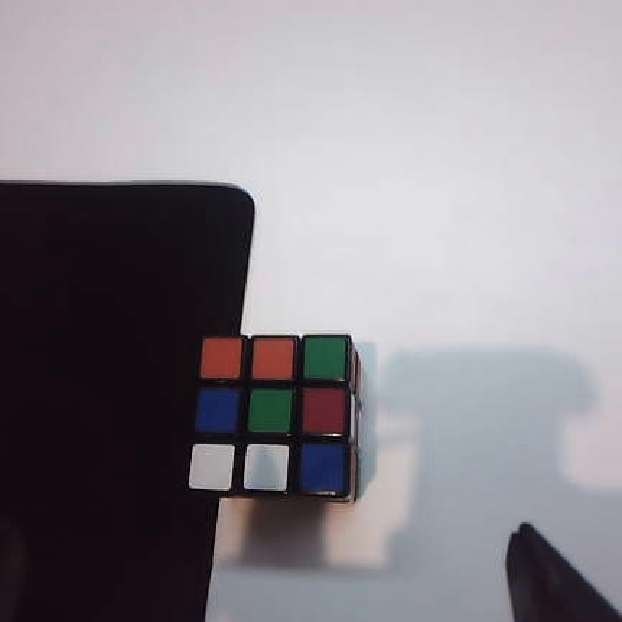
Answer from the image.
> How far forward must the end effector still travel before its fingertips draw level with the cube at pixel (x=279, y=396) in mm?
117 mm
> aim check on the cube at pixel (x=279, y=396), tolerance 40 mm
(yes/no)
no
